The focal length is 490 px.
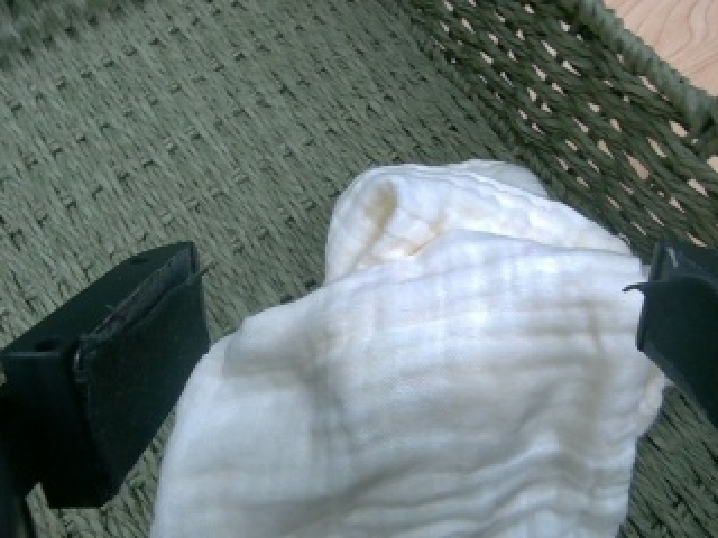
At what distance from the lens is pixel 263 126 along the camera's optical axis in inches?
7.57

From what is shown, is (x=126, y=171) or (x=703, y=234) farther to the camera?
(x=126, y=171)

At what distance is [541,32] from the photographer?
0.469 ft

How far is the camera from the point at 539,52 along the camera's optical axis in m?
0.149

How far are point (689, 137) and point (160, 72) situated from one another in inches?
7.49

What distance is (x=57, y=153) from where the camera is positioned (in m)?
0.192

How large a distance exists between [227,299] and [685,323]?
136 mm

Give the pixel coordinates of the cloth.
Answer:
(440, 379)

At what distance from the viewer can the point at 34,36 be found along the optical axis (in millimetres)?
209

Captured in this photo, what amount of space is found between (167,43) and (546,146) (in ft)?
0.522

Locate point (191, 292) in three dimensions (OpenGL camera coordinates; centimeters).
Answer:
(-3.1, -0.4, -9.2)

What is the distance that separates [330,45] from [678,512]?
0.686 ft

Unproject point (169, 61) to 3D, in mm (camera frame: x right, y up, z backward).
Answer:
(-77, 85, -204)

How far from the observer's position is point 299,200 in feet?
0.597

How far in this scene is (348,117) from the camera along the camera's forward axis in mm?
192

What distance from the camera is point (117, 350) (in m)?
0.069

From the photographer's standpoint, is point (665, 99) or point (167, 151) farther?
point (167, 151)

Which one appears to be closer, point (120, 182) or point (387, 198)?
point (387, 198)
